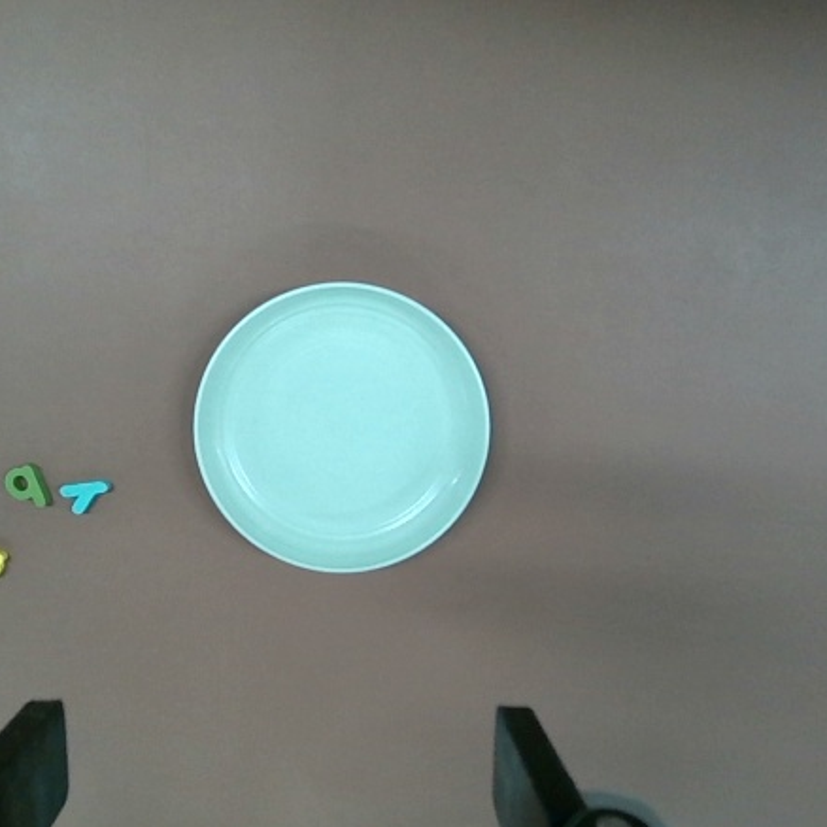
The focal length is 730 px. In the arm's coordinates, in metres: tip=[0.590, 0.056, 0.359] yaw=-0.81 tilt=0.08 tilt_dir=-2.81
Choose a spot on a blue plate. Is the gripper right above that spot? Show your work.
Blue plate: pixel (340, 429)
Where the gripper would land: (332, 444)
Gap right in the image ≈ 0.006 m
Gap up in the image ≈ 0.011 m
Image right, in the arm's axes = (cos(yaw), sin(yaw)) = (cos(-0.81), sin(-0.81)) = (0.689, -0.724)
Image up, in the arm's axes = (-sin(yaw), cos(yaw)) = (0.724, 0.689)
Move = gap right · image right + gap up · image up = 0.006 · (0.689, -0.724) + 0.011 · (0.724, 0.689) = (0.012, 0.003) m
Target = tip + move = (0.590, 0.056) + (0.012, 0.003) = (0.602, 0.059) m
Length of the move = √(0.012² + 0.003²) = 0.012 m
Lined up (within 0.02 m)? 0.012 < 0.02, so yes
